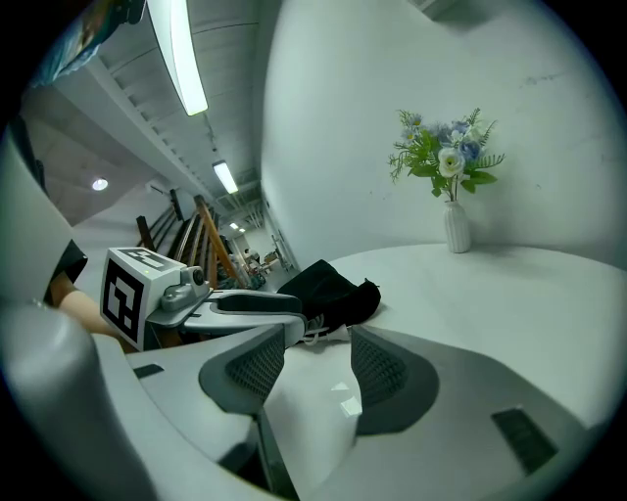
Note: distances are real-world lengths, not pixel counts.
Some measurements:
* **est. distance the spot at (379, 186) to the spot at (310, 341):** 54.7 centimetres.
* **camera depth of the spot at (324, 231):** 118.0 centimetres.
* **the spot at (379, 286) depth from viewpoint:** 34.1 centimetres.
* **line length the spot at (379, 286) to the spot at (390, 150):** 42.4 centimetres.
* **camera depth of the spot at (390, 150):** 39.0 centimetres.
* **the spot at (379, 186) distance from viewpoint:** 50.4 centimetres.
